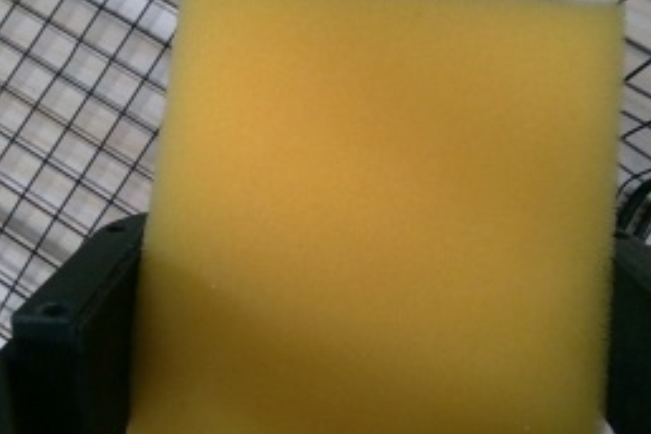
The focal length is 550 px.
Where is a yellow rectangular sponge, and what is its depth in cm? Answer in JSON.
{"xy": [372, 314], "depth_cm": 7.0}
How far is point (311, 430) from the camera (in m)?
0.070
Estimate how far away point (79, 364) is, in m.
0.062
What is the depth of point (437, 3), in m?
0.071
